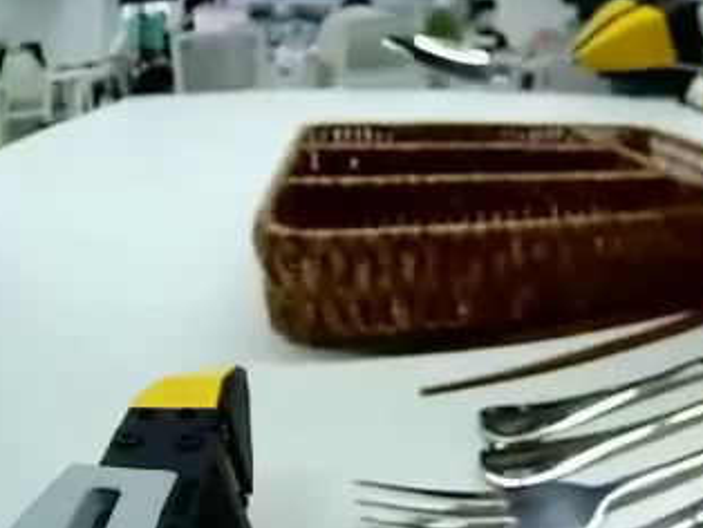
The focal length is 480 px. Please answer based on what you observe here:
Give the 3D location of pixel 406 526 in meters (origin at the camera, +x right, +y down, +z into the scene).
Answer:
(0.010, 0.075, 0.119)

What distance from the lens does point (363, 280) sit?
195 mm

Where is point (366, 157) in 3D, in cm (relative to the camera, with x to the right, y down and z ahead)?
(1.0, -7.7, 34.2)

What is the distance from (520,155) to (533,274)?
178 millimetres

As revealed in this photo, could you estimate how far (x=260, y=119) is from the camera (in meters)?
0.721

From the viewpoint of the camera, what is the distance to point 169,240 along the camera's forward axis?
0.304 metres

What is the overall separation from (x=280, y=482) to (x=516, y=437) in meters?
0.077

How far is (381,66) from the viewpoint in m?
2.063

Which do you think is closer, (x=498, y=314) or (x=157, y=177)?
(x=498, y=314)

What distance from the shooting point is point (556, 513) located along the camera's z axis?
115 mm

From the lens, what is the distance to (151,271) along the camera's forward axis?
265 mm

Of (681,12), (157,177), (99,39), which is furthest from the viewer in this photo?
(99,39)

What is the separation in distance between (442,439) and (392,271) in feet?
0.234

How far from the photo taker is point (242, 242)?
11.84 inches

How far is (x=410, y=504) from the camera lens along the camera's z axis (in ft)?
0.414

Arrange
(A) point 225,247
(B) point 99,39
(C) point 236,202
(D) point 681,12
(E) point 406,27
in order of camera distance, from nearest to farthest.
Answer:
(D) point 681,12, (A) point 225,247, (C) point 236,202, (E) point 406,27, (B) point 99,39

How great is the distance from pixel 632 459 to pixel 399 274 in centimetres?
11.3

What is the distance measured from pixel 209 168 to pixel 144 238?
0.167m

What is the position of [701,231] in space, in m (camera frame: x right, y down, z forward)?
(0.171, -0.010, 0.188)

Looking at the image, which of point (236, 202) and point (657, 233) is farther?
point (236, 202)

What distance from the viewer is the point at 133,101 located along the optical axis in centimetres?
102.5

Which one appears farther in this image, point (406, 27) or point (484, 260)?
point (406, 27)

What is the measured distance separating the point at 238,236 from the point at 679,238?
260 millimetres
